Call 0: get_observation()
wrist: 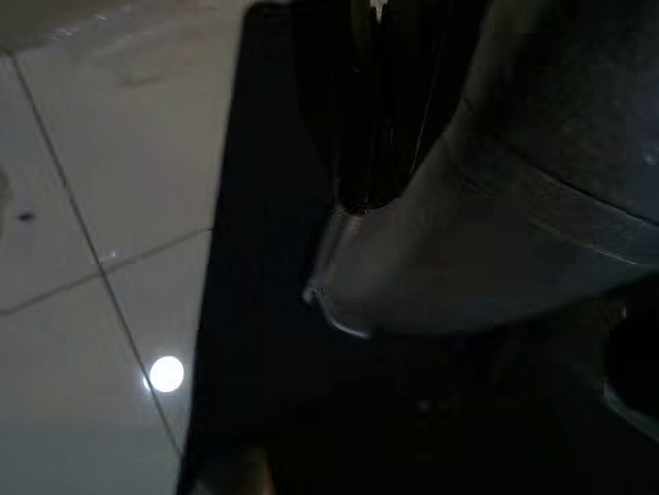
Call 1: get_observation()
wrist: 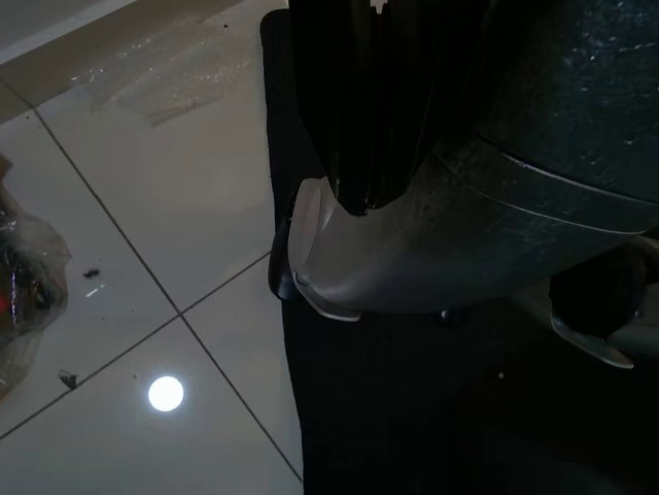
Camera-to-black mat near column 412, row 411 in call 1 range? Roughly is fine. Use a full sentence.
The camera sees the black mat near column 412, row 411 in call 1 at a depth of 558 mm.
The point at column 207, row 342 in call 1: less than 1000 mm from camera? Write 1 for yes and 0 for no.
1
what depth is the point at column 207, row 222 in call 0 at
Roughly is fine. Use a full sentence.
The distance from the camera to the point at column 207, row 222 in call 0 is 565 mm.
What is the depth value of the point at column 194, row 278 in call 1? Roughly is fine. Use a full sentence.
From the lens, the point at column 194, row 278 in call 1 is about 556 mm away.
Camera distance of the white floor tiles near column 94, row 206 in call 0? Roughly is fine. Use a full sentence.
The white floor tiles near column 94, row 206 in call 0 sits 568 mm from the camera.
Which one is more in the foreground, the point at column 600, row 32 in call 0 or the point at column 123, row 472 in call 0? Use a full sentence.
Checking the point at column 600, row 32 in call 0 against the point at column 123, row 472 in call 0, the one with less depth is the point at column 600, row 32 in call 0.
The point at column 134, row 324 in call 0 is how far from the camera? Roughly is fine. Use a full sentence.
The depth at the point at column 134, row 324 in call 0 is 542 mm.
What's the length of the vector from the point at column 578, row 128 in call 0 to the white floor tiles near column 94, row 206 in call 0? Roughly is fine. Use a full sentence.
A straight line from the point at column 578, row 128 in call 0 to the white floor tiles near column 94, row 206 in call 0 would be 625 mm long.
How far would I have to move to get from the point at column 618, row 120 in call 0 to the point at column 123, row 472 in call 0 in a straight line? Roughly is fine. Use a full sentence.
The distance of the point at column 618, row 120 in call 0 from the point at column 123, row 472 in call 0 is about 610 mm.
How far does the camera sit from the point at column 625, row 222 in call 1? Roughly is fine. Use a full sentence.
The depth of the point at column 625, row 222 in call 1 is 109 mm.
